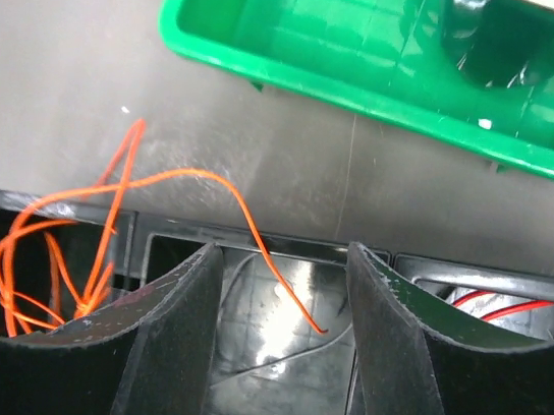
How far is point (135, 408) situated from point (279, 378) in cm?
20.3

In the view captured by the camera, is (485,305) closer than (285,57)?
Yes

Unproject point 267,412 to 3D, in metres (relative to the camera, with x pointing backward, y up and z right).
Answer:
(-0.254, -0.130, -0.006)

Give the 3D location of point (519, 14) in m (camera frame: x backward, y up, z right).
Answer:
(-0.128, 0.065, 0.082)

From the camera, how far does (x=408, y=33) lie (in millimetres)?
237

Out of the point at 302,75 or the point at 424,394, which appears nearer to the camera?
the point at 424,394

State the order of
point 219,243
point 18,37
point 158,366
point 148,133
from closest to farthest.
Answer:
point 158,366
point 219,243
point 148,133
point 18,37

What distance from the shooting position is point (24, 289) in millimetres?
257

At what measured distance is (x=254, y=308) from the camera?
258 millimetres

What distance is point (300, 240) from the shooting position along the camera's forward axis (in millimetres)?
176

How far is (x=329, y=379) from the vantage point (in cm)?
24.4

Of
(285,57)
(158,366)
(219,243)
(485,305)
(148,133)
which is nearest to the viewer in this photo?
(158,366)

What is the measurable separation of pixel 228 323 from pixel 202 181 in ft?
0.314

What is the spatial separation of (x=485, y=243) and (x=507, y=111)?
0.254ft

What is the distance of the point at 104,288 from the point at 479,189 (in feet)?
0.690

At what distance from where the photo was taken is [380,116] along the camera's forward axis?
0.600ft

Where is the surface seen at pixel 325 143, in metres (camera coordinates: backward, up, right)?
(-0.251, 0.040, 0.031)

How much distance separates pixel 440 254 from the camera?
232 mm

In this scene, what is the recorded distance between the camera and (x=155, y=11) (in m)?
0.285

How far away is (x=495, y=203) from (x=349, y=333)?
0.115m

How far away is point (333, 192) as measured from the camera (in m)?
0.249

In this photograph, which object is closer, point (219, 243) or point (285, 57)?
point (219, 243)

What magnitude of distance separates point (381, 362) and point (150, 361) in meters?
0.052
